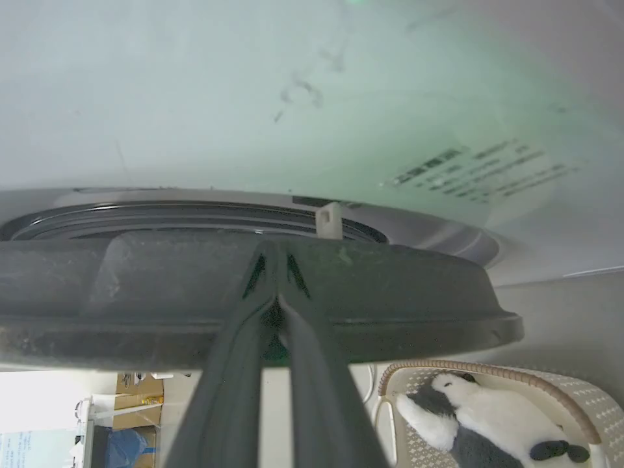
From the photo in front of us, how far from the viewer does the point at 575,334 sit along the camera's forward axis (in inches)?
18.18

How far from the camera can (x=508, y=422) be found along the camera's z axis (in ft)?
1.378

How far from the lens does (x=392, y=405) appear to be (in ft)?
1.769

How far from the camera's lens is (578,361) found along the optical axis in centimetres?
45.3

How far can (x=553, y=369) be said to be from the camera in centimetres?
47.2

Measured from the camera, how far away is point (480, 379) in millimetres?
503

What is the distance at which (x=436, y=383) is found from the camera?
1.721 ft

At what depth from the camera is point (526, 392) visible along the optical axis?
45.3 cm
